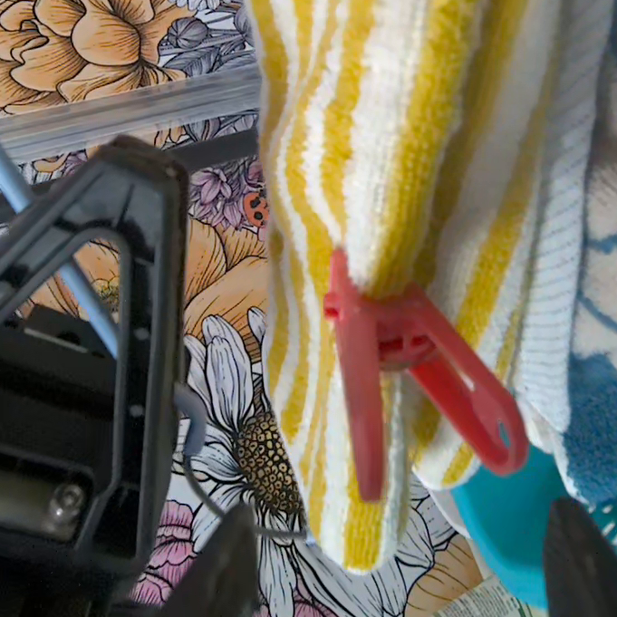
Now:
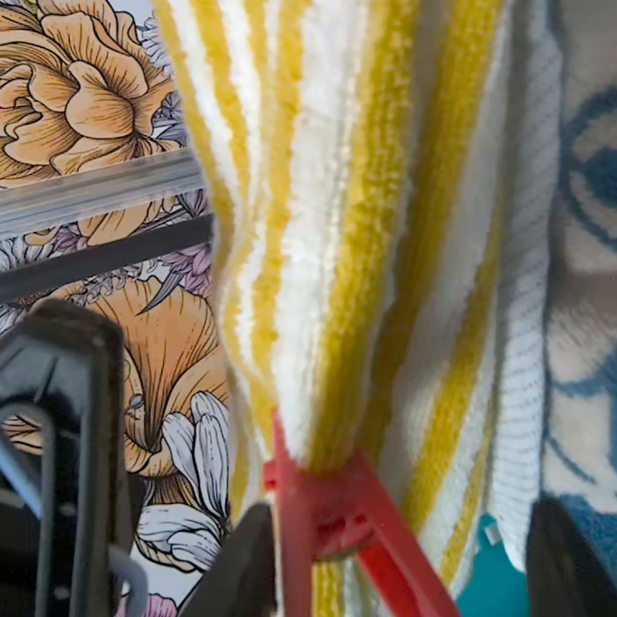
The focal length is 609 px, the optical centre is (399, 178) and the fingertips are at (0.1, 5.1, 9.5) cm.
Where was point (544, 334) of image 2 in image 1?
[585, 192]
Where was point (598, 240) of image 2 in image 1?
out of view
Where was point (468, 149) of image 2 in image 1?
out of view
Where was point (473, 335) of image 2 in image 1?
[521, 185]
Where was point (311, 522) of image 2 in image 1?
[374, 336]
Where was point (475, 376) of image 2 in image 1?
[519, 229]
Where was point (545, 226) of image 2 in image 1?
[594, 81]
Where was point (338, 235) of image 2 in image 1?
[420, 40]
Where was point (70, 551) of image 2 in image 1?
[144, 372]
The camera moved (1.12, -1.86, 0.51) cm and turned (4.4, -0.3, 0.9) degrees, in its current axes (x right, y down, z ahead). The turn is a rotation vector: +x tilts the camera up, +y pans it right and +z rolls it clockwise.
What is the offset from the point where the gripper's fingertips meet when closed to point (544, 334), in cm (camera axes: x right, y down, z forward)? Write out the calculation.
Same point in image 1: (585, 192)
Lens distortion: small, but non-square pixels can throw off triangulation
Estimated depth ≈ 13.2 cm
Right of the camera ≈ 3.1 cm
Down from the camera ≈ 3.1 cm
From the fingertips = (right, down, depth) − fingertips = (3.1, 3.1, 13.2) − (0.1, 5.1, 9.5) = (3.0, -2.0, 3.7) cm
Would the fingertips close on that exact spot? no
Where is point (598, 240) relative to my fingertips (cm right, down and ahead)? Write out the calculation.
Same point in image 1: out of view, so can't triangulate
Estimated depth ≈ 12.2 cm
Right of the camera = (x − centre x) × depth / focal length = (598 − 399) × 12.2 / 609 = 4.0 cm
Down from the camera = (y − centre y) × depth / focal length = (240 − 178) × 12.2 / 609 = 1.2 cm
From the fingertips = (right, down, depth) − fingertips = (4.0, 1.2, 12.2) − (0.1, 5.1, 9.5) = (3.9, -3.9, 2.7) cm
Would the fingertips close on that exact spot? no
